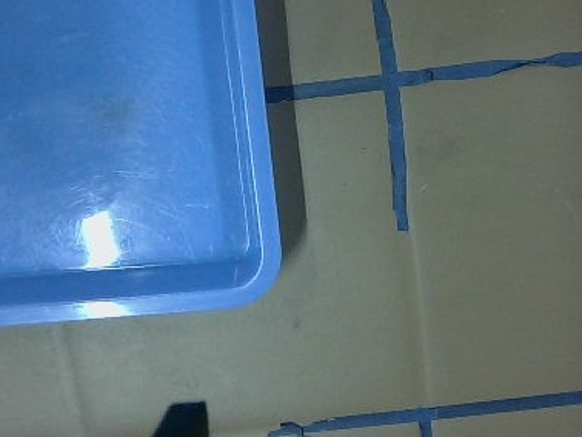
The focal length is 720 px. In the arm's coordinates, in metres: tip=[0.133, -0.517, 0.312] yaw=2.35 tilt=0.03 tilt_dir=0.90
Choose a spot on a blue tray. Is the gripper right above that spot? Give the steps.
Blue tray: pixel (256, 97)
Going straight down, the gripper lands at: (386, 176)
Offset right in the image ~ -0.078 m
Offset up in the image ~ 0.056 m
Image right, in the arm's axes = (cos(yaw), sin(yaw)) = (cos(2.35), sin(2.35)) = (-0.703, 0.711)
Image up, in the arm's axes = (-sin(yaw), cos(yaw)) = (-0.711, -0.703)
Move = offset right * image right + offset up * image up = -0.078 * (-0.703, 0.711) + 0.056 * (-0.711, -0.703) = (0.015, -0.095) m
Goal = tip + move = (0.133, -0.517) + (0.015, -0.095) = (0.148, -0.612) m
Distance to move = sqrt(0.015**2 + (-0.095)**2) = 0.096 m
Lined up (within 0.02 m)? 0.096 >= 0.02, so no
